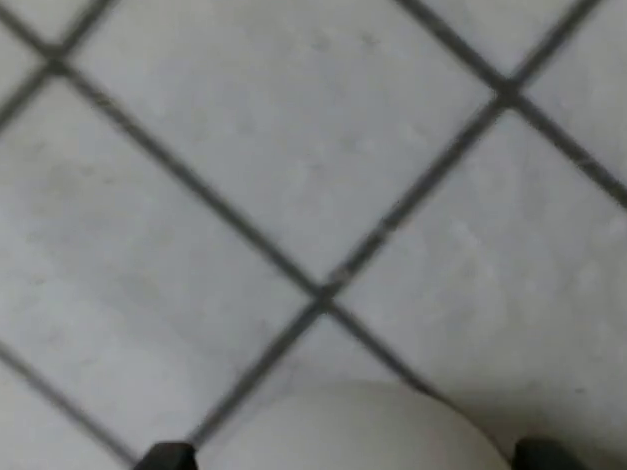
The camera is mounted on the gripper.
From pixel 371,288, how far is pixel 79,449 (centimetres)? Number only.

5.4

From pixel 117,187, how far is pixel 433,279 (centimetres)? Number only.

5.2

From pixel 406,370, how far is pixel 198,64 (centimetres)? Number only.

5.8

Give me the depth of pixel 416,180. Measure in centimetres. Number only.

14.1

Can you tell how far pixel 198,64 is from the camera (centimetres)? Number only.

14.1

